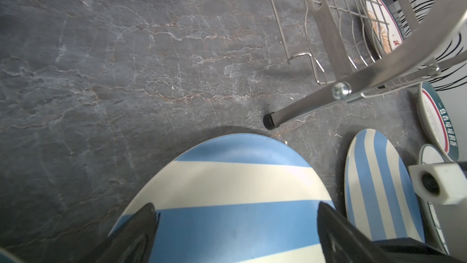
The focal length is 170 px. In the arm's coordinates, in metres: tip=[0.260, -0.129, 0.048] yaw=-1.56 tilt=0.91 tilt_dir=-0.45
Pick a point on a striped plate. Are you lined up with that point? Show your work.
Striped plate: at (236, 196)
Going straight down, the gripper lands at: (211, 203)
Offset right in the image ≈ 0.021 m
Offset up in the image ≈ 0.003 m
Image right, in the arm's axes = (cos(yaw), sin(yaw)) = (cos(-1.56), sin(-1.56)) = (0.011, -1.000)
Image up, in the arm's axes = (-sin(yaw), cos(yaw)) = (1.000, 0.011)
Move = offset right × image right + offset up × image up = 0.021 × (0.011, -1.000) + 0.003 × (1.000, 0.011) = (0.003, -0.021) m
Goal = tip + move = (0.260, -0.129) + (0.003, -0.021) = (0.263, -0.150) m
Distance to move = √(0.003² + (-0.021)²) = 0.021 m
Lined up (within 0.02 m)? 0.021 ≥ 0.02, so no
